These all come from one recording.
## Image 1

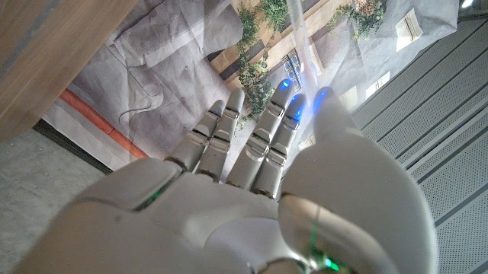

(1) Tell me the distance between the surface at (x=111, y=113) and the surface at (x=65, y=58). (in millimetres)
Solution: 213
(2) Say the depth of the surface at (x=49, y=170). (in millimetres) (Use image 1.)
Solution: 559
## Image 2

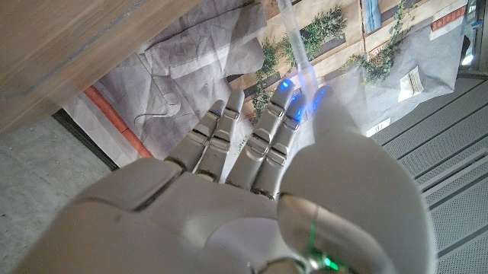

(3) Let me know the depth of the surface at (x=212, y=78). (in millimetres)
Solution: 654
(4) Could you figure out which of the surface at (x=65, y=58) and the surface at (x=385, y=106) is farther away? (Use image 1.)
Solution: surface at (x=385, y=106)
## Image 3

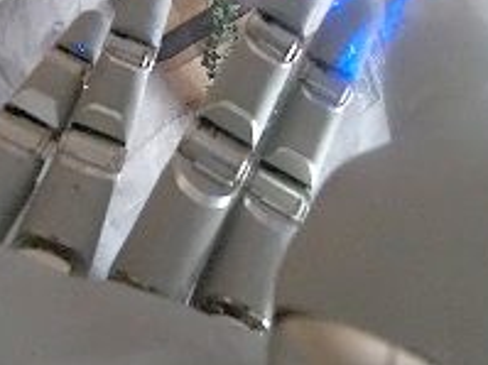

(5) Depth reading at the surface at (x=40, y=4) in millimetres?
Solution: 641
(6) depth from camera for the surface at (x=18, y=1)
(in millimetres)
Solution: 630
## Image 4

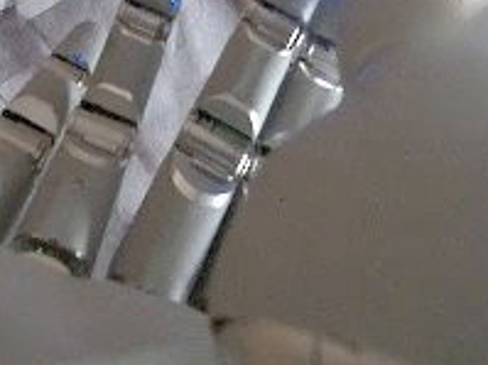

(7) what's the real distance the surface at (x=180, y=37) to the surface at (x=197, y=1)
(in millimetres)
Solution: 37
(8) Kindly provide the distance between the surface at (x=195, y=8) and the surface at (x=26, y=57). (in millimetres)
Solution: 171
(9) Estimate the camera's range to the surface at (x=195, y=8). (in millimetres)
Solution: 527
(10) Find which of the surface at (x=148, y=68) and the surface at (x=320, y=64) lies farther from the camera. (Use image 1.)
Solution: surface at (x=320, y=64)
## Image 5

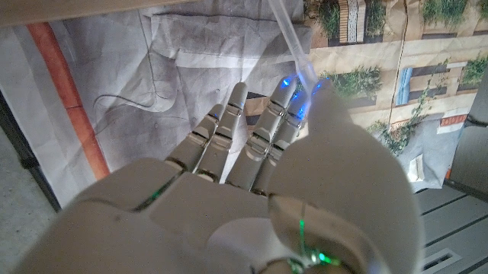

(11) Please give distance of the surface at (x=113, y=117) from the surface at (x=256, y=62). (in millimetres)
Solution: 424
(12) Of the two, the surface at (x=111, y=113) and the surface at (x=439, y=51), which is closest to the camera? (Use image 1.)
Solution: surface at (x=111, y=113)
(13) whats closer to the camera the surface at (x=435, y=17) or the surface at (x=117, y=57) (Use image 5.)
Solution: surface at (x=117, y=57)
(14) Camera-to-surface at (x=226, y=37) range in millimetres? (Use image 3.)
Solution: 709
